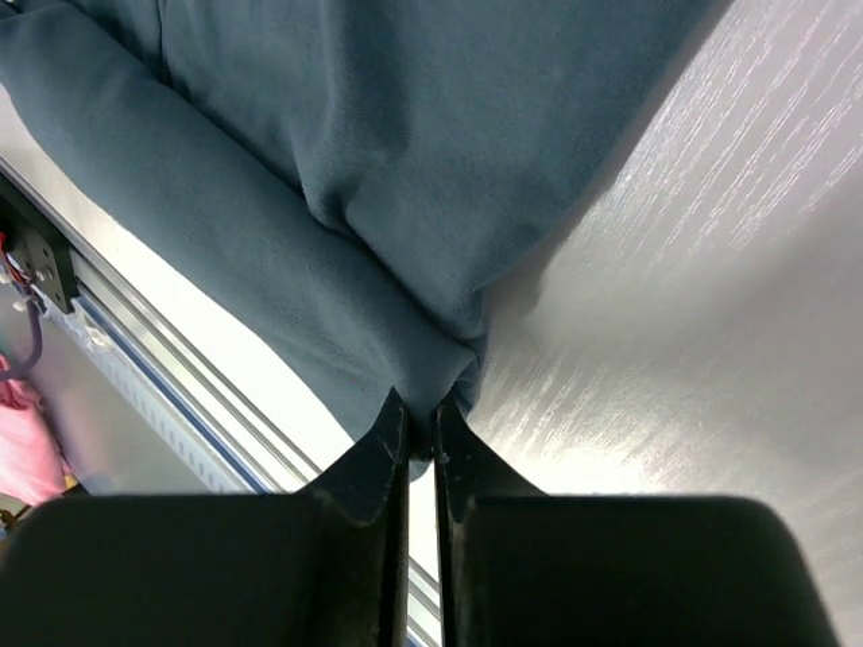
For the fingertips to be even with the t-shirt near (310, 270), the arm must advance 31mm.
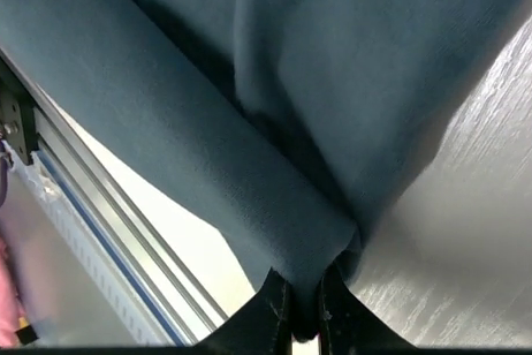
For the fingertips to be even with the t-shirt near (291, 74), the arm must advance 38mm.
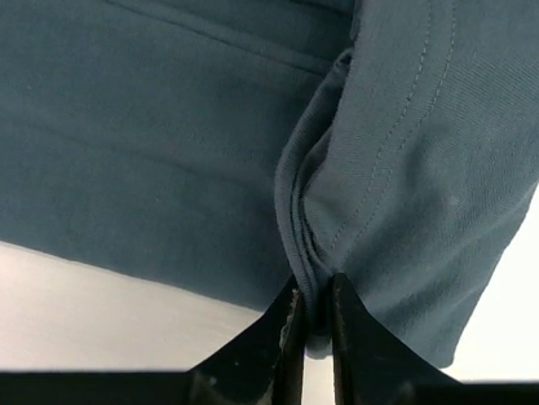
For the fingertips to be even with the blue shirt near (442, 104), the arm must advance 28mm.
